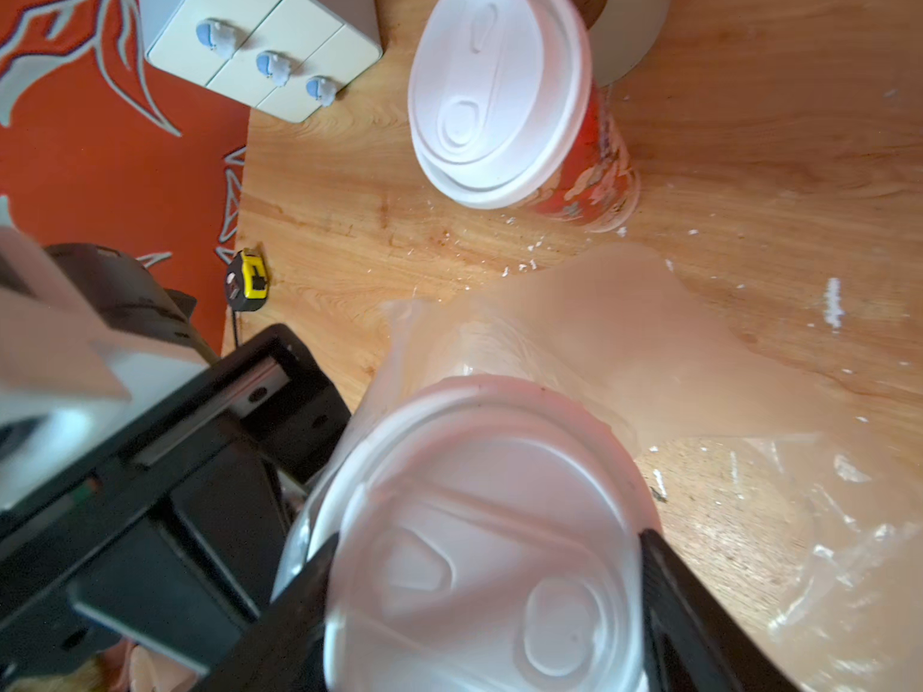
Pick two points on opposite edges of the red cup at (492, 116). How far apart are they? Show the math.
Physical size ≈ 8.3 cm
Edge pixels: (412, 143), (596, 83)
Apparent size = √((596 - 412)² + (143 - 83)²) = 194 px
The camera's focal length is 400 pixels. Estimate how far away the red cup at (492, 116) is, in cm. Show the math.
Distance from the camera = focal length × physical size / apparent size = 400 × 8.3 / 194 = 17.1 cm
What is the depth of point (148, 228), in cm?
58.4
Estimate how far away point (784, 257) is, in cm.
26.1
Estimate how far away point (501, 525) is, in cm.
8.4
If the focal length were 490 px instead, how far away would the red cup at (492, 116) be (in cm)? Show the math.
Distance from the camera = focal length × physical size / apparent size = 490 × 8.3 / 194 = 21.0 cm
